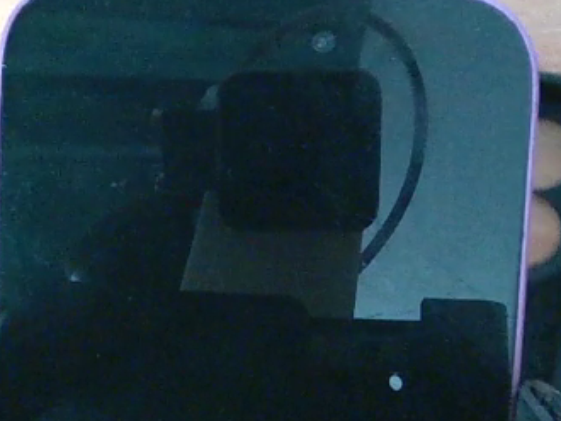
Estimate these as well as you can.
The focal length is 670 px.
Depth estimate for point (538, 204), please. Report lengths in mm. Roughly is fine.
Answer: 151
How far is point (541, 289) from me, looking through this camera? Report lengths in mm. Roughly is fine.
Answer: 144
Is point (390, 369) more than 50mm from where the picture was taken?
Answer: Yep
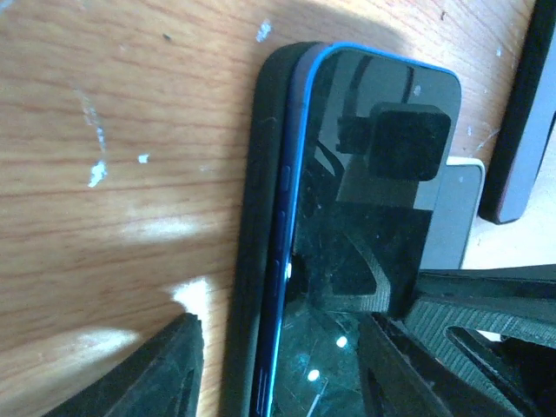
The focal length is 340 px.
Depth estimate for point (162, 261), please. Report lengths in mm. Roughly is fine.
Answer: 85
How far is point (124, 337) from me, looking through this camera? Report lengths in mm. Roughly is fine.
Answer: 84
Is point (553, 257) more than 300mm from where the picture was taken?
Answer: Yep
